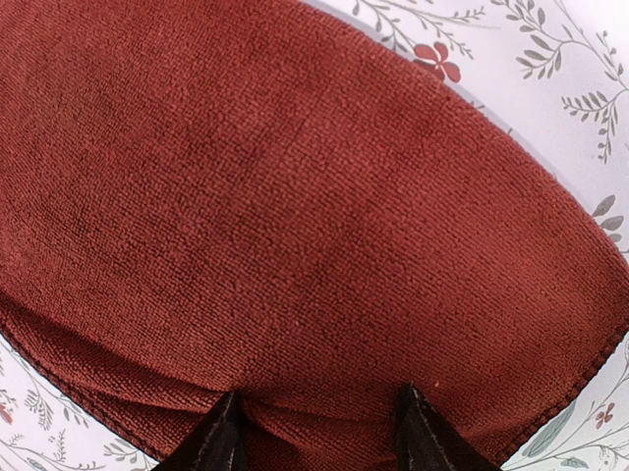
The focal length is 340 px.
<question>Determine the left-right offset of the towel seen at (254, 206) from the fingertips.</question>
<answer>0.017 meters to the left</answer>
<question>How far in front of the tool tip does the towel sit along the gripper's pointing direction, ignoring sideways offset?</question>
<answer>approximately 0.015 meters</answer>
<question>Operator here: in the gripper camera, should I jog up or down to aim at the towel?</question>
<answer>up</answer>
